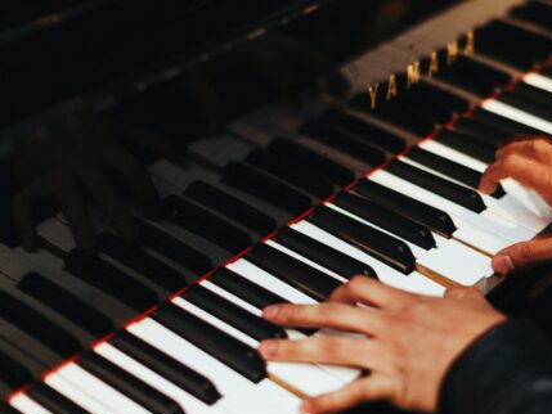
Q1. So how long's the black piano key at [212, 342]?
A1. 9.0 centimetres end to end.

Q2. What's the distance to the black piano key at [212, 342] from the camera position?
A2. About 102.6 centimetres.

